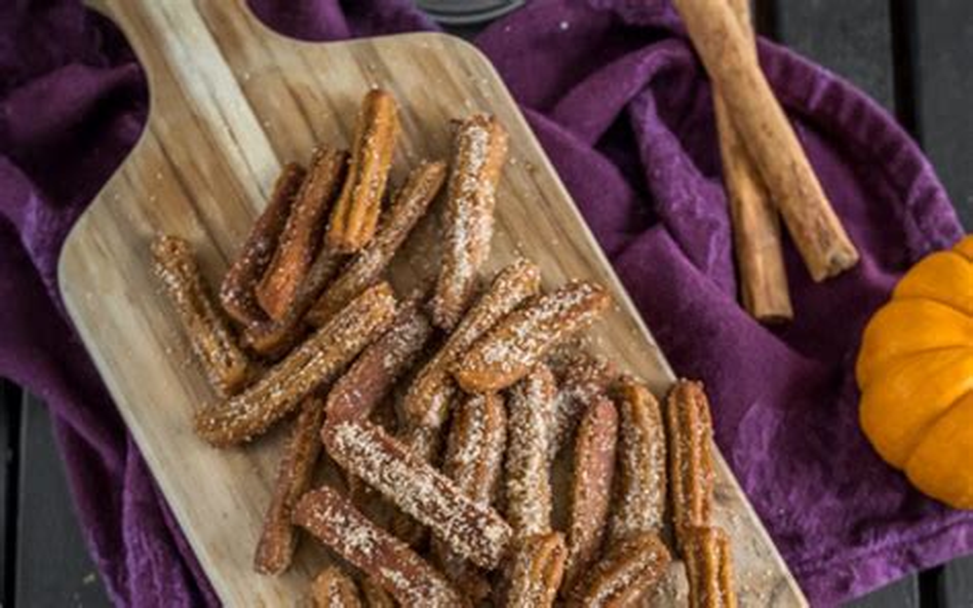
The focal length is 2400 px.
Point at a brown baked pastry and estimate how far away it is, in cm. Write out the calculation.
Position in the image: (469, 214)
Opposite edges: (448, 329), (485, 116)
Span in pixels = √((485 − 448)² + (329 − 116)²) = 216 px
Physical span ≈ 8.0 cm
Distance = focal length × physical span ÷ span in pixels = 2400 × 8.0 ÷ 216 = 88.9 cm
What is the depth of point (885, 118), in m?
0.951
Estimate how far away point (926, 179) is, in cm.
94.9
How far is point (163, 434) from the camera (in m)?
0.891
